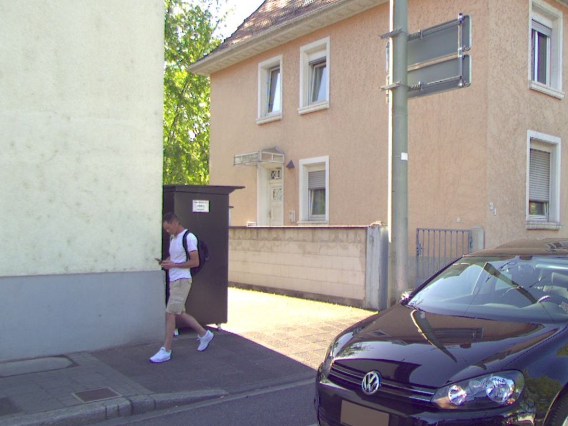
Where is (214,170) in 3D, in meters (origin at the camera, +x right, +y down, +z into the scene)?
(-2.56, -1.50, 20.93)

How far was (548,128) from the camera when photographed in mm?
13657

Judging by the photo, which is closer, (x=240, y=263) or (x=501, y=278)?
(x=501, y=278)

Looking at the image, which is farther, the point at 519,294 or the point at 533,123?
the point at 533,123

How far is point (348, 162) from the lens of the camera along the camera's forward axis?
1536cm

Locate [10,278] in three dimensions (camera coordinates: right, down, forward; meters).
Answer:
(-2.95, 0.68, 6.11)

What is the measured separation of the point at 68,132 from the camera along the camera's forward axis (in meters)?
6.60

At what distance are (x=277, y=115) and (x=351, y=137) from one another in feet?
11.0

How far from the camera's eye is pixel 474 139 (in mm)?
12302

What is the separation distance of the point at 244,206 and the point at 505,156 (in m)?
9.47

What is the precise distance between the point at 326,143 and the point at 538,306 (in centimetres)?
1152

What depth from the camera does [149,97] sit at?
7.24 meters

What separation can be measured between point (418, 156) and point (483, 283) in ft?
28.6

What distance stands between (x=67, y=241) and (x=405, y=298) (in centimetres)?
402

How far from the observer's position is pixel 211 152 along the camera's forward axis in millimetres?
21122

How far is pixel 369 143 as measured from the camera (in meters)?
14.8

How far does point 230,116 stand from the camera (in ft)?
66.2

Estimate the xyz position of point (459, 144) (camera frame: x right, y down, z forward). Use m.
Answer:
(3.97, -1.48, 12.61)

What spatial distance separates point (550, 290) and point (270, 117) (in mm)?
13361

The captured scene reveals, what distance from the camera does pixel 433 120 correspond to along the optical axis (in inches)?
519

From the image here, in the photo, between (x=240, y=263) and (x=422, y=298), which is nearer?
(x=422, y=298)

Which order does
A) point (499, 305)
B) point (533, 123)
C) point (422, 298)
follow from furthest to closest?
1. point (533, 123)
2. point (499, 305)
3. point (422, 298)

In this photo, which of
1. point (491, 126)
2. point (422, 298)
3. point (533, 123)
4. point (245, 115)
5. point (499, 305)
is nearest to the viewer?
point (422, 298)
